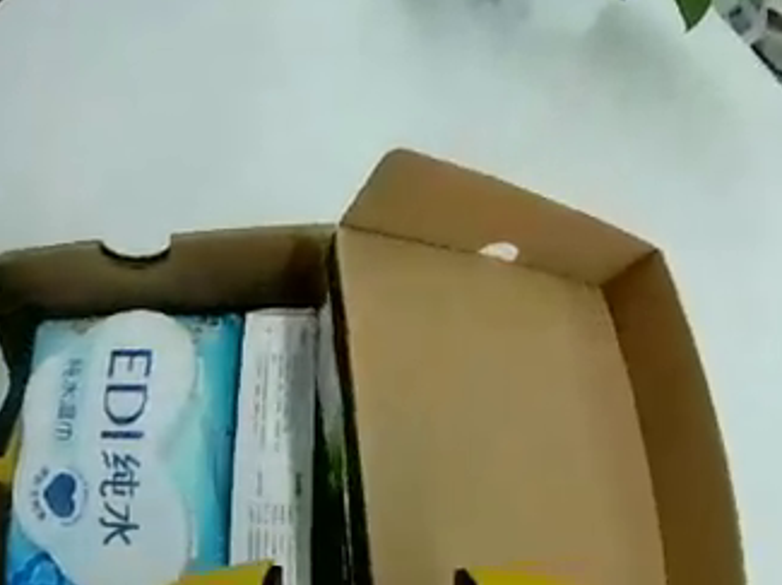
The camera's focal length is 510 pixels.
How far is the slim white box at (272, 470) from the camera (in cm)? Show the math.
Actual size ≈ 2.7 cm
Edge pixels: (233, 469), (312, 471)
Size in the image = sqrt((312 - 233)^2 + (471 - 469)^2) = 79 px
Depth = focal length * actual size / size in the image = 510 * 2.7 / 79 = 17.4 cm
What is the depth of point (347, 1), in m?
0.421
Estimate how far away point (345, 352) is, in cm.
16.1
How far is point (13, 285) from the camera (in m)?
0.175
